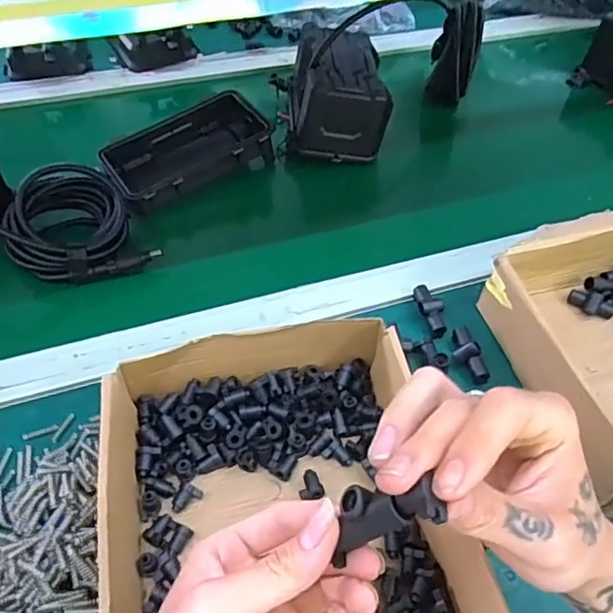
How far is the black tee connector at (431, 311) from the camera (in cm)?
49.1
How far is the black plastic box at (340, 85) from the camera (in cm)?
64.5
